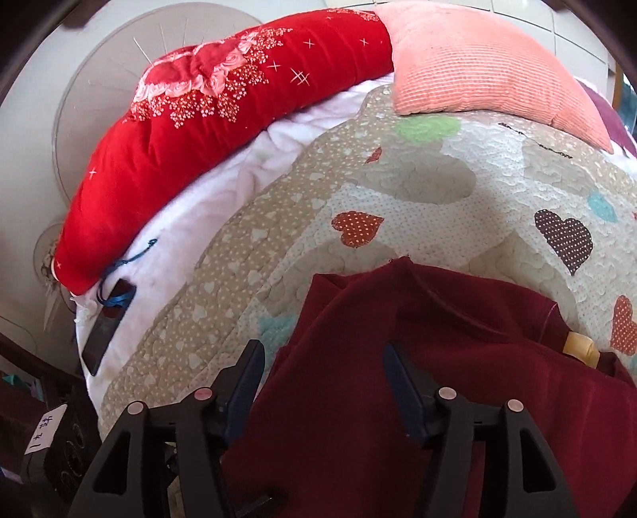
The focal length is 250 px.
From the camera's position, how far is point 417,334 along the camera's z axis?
12.8 centimetres

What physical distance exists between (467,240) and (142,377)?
342mm

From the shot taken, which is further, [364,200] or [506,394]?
[364,200]

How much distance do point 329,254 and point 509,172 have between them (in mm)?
218

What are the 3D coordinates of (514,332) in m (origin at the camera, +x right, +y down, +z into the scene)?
(0.115, 0.030, 0.110)

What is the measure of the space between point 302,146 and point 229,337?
10.26 inches

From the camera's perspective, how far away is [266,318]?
197mm

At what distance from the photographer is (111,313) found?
0.925 ft

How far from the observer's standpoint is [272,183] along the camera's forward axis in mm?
270

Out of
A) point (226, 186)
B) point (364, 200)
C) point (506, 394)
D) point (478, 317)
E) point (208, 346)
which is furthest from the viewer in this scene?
point (226, 186)

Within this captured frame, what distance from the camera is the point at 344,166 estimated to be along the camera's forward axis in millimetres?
258

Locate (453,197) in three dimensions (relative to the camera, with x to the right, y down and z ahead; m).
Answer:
(0.126, -0.080, 0.197)

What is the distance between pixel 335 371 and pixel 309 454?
0.161 feet

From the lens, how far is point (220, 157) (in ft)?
1.09

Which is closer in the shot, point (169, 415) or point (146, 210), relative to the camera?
point (169, 415)

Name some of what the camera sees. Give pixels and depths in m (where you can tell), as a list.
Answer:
- yellow label (579, 347)
- quilt (398, 191): 0.219 m
- blue cord (115, 301)
- pink ribbed pillow (478, 60)
- garment (438, 339): 0.125 m
- red flowered cushion (199, 120): 0.263 m

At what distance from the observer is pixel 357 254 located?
200mm

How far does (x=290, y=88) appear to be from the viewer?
299 millimetres
